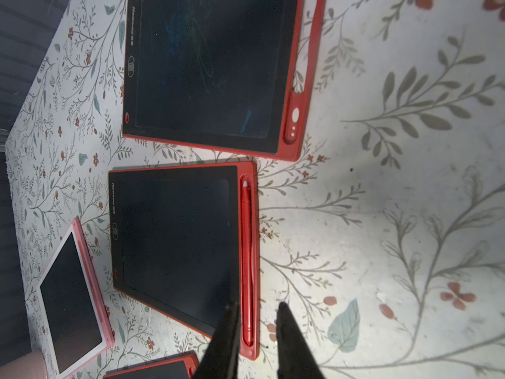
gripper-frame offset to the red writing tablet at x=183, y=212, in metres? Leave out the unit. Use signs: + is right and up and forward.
-0.073, -0.022, 0.113
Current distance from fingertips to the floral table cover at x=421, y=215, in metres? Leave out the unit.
0.092
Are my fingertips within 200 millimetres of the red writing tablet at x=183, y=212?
Yes.
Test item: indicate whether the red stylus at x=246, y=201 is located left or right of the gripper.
left
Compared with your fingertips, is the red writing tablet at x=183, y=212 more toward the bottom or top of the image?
Top.
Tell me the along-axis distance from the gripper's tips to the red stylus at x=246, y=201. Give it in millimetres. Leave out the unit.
81
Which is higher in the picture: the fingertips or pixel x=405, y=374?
The fingertips.
